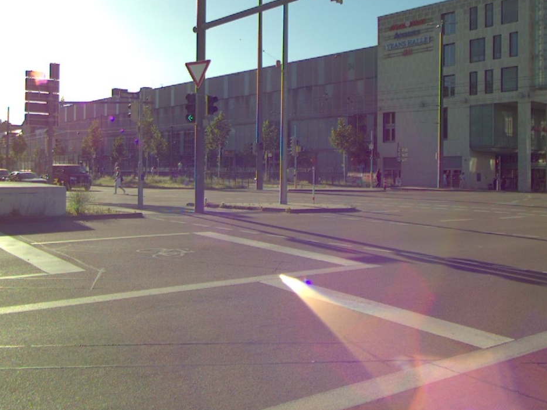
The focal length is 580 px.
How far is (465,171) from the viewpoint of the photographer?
70015 mm

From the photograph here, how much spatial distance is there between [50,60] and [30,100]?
2594mm

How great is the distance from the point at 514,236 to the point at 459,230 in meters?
1.03

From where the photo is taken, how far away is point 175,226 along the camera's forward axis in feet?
38.1

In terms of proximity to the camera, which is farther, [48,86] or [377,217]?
[48,86]

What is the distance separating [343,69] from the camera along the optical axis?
264ft

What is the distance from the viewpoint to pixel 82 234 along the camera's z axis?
401 inches

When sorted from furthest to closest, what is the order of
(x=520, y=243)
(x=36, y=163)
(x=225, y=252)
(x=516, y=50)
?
(x=36, y=163), (x=516, y=50), (x=520, y=243), (x=225, y=252)

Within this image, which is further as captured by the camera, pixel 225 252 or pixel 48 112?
pixel 48 112

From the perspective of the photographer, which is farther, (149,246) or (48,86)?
(48,86)

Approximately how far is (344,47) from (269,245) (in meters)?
73.9

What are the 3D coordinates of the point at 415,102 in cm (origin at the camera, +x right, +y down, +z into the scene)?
(1673, -1207, 7348)

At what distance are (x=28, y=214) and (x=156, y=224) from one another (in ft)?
10.0

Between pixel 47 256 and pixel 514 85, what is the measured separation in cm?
6579

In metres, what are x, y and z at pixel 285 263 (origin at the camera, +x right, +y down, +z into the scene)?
(0.13, 0.78, 8.35)

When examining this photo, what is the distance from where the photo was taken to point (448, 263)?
9175 millimetres

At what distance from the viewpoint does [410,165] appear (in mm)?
74364

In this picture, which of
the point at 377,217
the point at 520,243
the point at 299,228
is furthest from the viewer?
the point at 377,217

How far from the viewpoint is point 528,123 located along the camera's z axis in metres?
66.8

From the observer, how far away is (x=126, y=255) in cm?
831

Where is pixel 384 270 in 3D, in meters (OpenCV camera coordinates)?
(1.44, 0.84, 8.33)

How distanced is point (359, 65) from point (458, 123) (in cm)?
1555

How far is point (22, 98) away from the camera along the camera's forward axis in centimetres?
3007
